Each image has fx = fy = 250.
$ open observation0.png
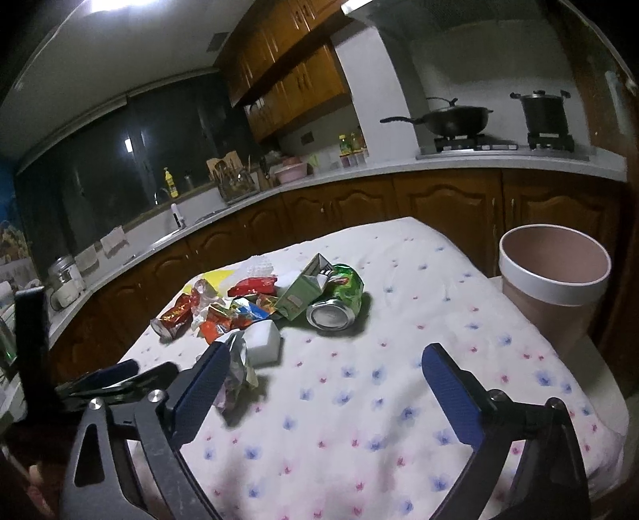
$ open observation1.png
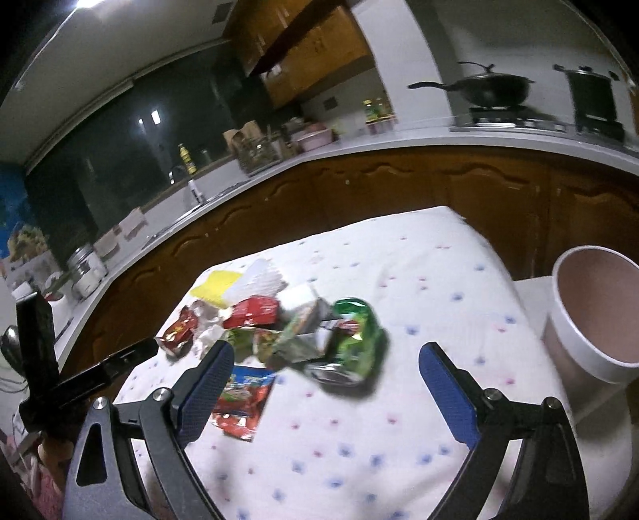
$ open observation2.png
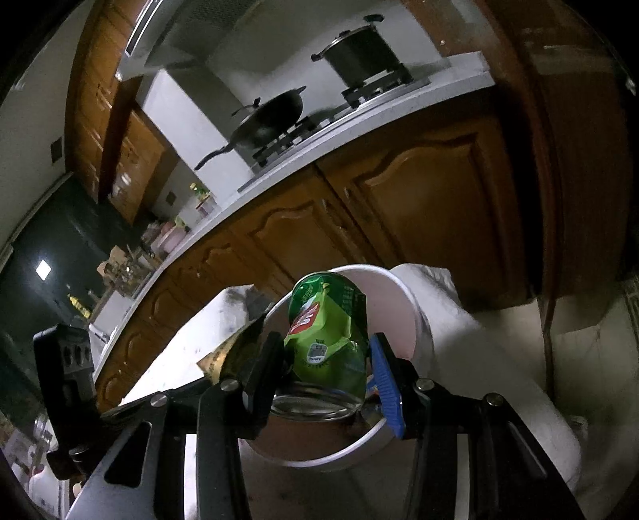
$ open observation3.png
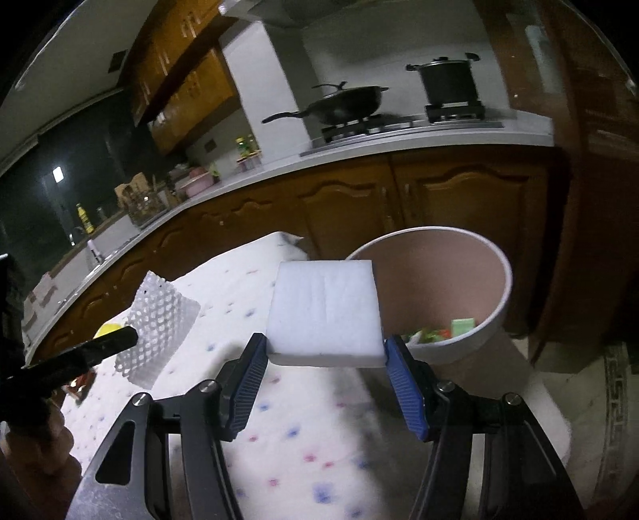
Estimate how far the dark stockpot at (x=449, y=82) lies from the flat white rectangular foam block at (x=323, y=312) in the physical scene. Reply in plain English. The distance of the flat white rectangular foam block at (x=323, y=312) from the dark stockpot at (x=449, y=82) is about 87.6 cm.
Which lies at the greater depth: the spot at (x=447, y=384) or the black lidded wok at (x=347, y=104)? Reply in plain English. Looking at the spot at (x=447, y=384) and the black lidded wok at (x=347, y=104), the one further back is the black lidded wok at (x=347, y=104).
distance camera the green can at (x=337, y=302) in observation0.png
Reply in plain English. The depth at the green can at (x=337, y=302) in observation0.png is 26.9 cm.
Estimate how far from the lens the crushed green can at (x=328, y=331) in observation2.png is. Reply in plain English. Along the camera's viewing axis, the crushed green can at (x=328, y=331) in observation2.png is 11.7 cm out.
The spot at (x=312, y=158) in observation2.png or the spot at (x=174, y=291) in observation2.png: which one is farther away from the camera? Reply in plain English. For the spot at (x=312, y=158) in observation2.png versus the spot at (x=174, y=291) in observation2.png, the deeper object is the spot at (x=174, y=291) in observation2.png.
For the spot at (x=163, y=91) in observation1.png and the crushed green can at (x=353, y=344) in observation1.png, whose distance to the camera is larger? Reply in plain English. Of the pair the spot at (x=163, y=91) in observation1.png and the crushed green can at (x=353, y=344) in observation1.png, the one farther out is the spot at (x=163, y=91) in observation1.png.
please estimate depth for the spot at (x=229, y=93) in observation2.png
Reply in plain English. The camera is separated from the spot at (x=229, y=93) in observation2.png by 92.6 cm.
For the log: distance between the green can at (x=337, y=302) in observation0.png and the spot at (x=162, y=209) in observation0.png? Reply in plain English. A straight line from the green can at (x=337, y=302) in observation0.png to the spot at (x=162, y=209) in observation0.png would be 189.9 cm long.
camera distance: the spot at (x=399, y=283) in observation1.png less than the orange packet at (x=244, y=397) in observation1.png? No
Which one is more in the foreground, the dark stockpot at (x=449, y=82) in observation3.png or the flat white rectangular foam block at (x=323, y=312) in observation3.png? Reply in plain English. In the comparison between the dark stockpot at (x=449, y=82) in observation3.png and the flat white rectangular foam block at (x=323, y=312) in observation3.png, the closer to the camera is the flat white rectangular foam block.
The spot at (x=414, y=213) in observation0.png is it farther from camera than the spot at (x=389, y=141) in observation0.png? No
